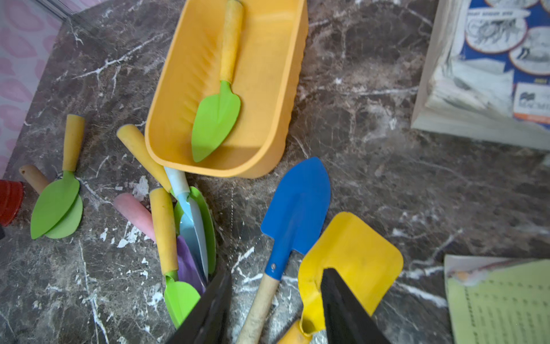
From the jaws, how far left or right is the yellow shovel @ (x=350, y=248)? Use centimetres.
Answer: 6.9 cm right
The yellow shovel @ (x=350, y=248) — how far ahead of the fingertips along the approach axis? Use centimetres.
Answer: 6.4 cm
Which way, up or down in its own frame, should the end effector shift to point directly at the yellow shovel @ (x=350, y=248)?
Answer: down
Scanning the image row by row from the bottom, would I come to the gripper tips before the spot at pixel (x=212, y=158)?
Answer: yes
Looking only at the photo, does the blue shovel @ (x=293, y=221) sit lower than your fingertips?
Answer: no
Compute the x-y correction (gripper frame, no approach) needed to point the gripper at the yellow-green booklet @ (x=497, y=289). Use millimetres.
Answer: 171 mm right / 52 mm down
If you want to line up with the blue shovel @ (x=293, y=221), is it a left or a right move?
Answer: right
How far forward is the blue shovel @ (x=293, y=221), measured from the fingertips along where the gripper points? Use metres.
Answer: 0.099 m
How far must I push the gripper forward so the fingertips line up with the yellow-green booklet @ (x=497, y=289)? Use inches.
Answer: 1.3 in
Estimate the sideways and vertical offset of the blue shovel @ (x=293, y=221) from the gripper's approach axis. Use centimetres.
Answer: 2.1 cm right / 4.7 cm down
